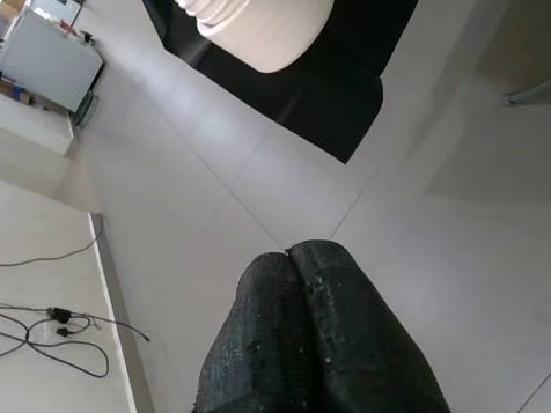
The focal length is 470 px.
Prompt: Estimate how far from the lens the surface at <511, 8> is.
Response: The depth is 95.2 centimeters.

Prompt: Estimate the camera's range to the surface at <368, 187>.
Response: 107.8 centimeters, roughly.

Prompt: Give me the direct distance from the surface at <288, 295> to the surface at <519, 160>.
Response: Roughly 89.0 centimeters in a straight line.

